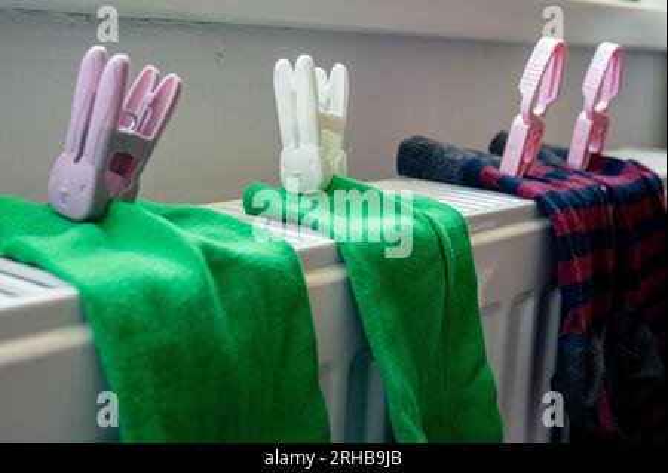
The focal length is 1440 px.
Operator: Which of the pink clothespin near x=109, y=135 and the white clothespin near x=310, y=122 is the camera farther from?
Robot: white clothespin
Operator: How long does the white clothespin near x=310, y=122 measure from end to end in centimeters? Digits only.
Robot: 7.4
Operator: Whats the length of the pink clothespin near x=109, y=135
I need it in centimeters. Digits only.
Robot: 8.2
